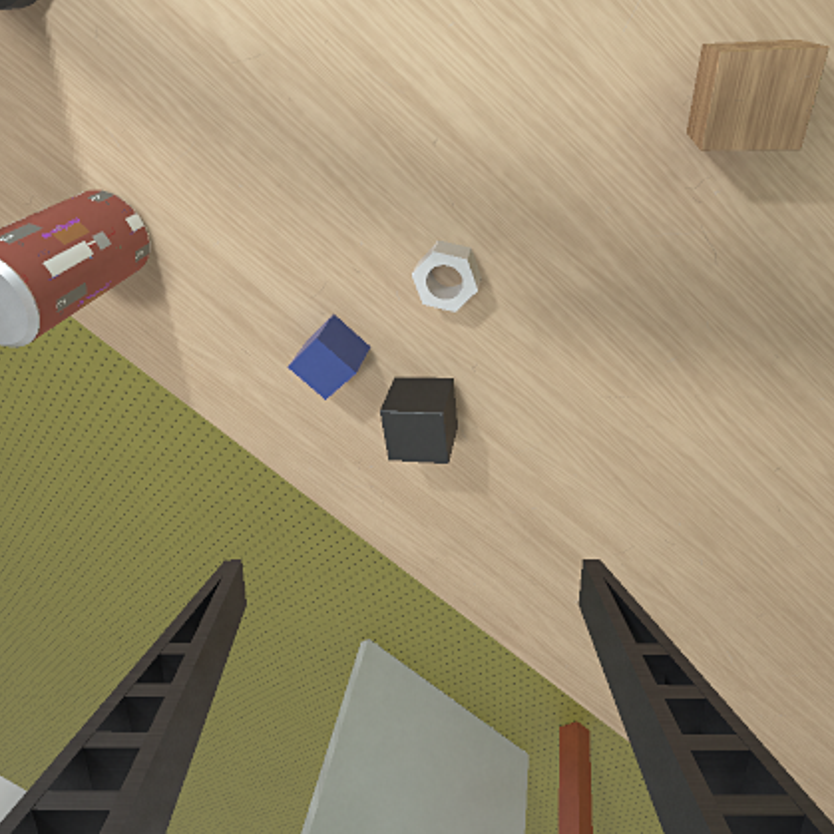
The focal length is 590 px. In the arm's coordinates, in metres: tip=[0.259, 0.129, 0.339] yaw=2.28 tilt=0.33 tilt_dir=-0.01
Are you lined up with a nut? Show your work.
Nut: at (440, 291)
Where the gripper would land: (508, 210)
Gap right in the image ≈ -0.040 m
Gap up in the image ≈ -0.055 m
Image right, in the arm's axes = (cos(yaw), sin(yaw)) = (cos(2.28), sin(2.28)) = (-0.651, 0.759)
Image up, in the arm's axes = (-sin(yaw), cos(yaw)) = (-0.759, -0.651)
Move = gap right * image right + gap up * image up = -0.040 * (-0.651, 0.759) + (-0.055) * (-0.759, -0.651) = (0.068, 0.005) m
Target = tip + move = (0.259, 0.129) + (0.068, 0.005) = (0.327, 0.134) m
Distance to move = sqrt(0.068^2 + 0.005^2) = 0.068 m
Lined up (within 0.02 m)? 0.068 >= 0.02, so no
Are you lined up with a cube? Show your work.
Cube: at (755, 94)
Where the gripper would land: (508, 210)
Gap right in the image ≈ 0.110 m
Gap up in the image ≈ 0.076 m
Image right, in the arm's axes = (cos(yaw), sin(yaw)) = (cos(2.28), sin(2.28)) = (-0.651, 0.759)
Image up, in the arm's axes = (-sin(yaw), cos(yaw)) = (-0.759, -0.651)
Move = gap right * image right + gap up * image up = 0.110 * (-0.651, 0.759) + 0.076 * (-0.759, -0.651) = (-0.129, 0.034) m
Target = tip + move = (0.259, 0.129) + (-0.129, 0.034) = (0.130, 0.163) m
Distance to move = sqrt((-0.129)^2 + 0.034^2) = 0.133 m
Lined up (within 0.02 m)? 0.133 >= 0.02, so no
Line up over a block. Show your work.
Block: at (420, 418)
Where the gripper would land: (508, 210)
Gap right in the image ≈ -0.046 m
Gap up in the image ≈ -0.137 m
Image right, in the arm's axes = (cos(yaw), sin(yaw)) = (cos(2.28), sin(2.28)) = (-0.651, 0.759)
Image up, in the arm's axes = (-sin(yaw), cos(yaw)) = (-0.759, -0.651)
Move = gap right * image right + gap up * image up = -0.046 * (-0.651, 0.759) + (-0.137) * (-0.759, -0.651) = (0.134, 0.054) m
Target = tip + move = (0.259, 0.129) + (0.134, 0.054) = (0.393, 0.183) m
Distance to move = sqrt(0.134^2 + 0.054^2) = 0.144 m
Lined up to begin with (within 0.02 m)? 0.144 >= 0.02, so no
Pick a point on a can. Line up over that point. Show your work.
Can: at (42, 267)
Where the gripper would land: (508, 210)
Gap right in the image ≈ -0.265 m
Gap up in the image ≈ -0.019 m
Image right, in the arm's axes = (cos(yaw), sin(yaw)) = (cos(2.28), sin(2.28)) = (-0.651, 0.759)
Image up, in the arm's axes = (-sin(yaw), cos(yaw)) = (-0.759, -0.651)
Move = gap right * image right + gap up * image up = -0.265 * (-0.651, 0.759) + (-0.019) * (-0.759, -0.651) = (0.187, -0.189) m
Target = tip + move = (0.259, 0.129) + (0.187, -0.189) = (0.446, -0.060) m
Distance to move = sqrt(0.187^2 + (-0.189)^2) = 0.266 m
Lined up to begin with (within 0.02 m)? 0.266 >= 0.02, so no
